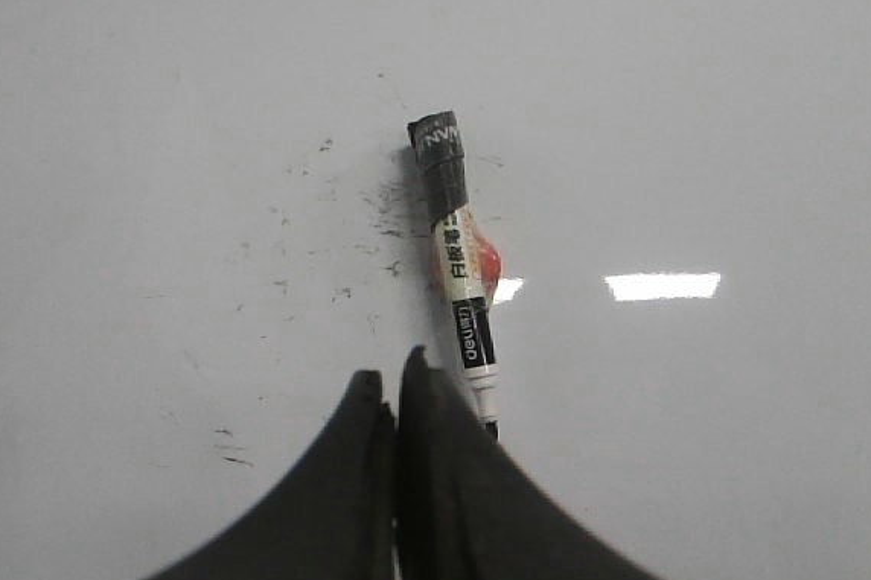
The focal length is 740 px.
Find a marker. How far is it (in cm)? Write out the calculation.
Location: (466, 259)
Endpoints: (425, 118), (497, 370)
Apparent span = sqrt((497 - 425)^2 + (370 - 118)^2) = 262 px
Real span ≈ 11.3 cm
Distance = focal length * real span / apparent span = 740 * 11.3 / 262 = 31.9 cm
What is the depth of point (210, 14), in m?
0.348
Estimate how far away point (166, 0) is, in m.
0.349
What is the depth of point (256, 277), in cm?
33.8
